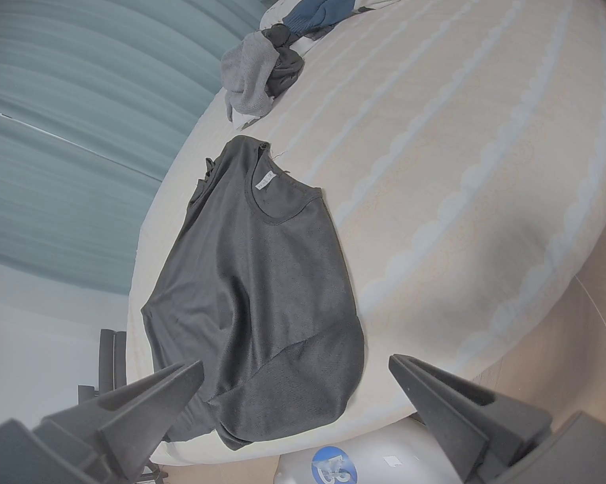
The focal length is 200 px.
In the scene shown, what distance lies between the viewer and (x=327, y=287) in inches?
6.74

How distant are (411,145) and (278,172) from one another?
0.563 ft

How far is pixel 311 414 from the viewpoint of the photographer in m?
0.134

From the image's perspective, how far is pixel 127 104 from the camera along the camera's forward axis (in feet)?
3.093

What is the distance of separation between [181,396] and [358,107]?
0.301m

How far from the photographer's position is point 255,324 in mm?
205

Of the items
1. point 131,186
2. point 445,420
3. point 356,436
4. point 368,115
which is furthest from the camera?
point 131,186

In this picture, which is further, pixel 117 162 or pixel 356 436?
pixel 117 162

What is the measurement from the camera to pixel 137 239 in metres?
1.605

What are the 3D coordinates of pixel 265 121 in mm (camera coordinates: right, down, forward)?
(-71, -239, 370)

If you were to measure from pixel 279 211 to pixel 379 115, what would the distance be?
15.9 centimetres

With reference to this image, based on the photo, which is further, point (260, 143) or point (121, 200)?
point (121, 200)

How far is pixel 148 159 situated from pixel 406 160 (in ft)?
5.741

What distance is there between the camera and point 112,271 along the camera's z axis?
5.418 ft

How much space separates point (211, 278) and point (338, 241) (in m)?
0.222

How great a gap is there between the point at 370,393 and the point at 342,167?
0.683ft

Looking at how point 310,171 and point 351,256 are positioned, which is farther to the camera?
point 310,171

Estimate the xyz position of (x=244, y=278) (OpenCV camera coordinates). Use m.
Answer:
(-0.072, 0.046, 0.246)

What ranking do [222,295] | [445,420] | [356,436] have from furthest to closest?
[222,295] > [356,436] > [445,420]

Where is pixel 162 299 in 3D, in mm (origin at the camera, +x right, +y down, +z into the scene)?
(-353, 140, 434)

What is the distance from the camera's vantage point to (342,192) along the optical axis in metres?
0.201

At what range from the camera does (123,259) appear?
1.645m

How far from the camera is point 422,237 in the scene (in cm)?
13.9
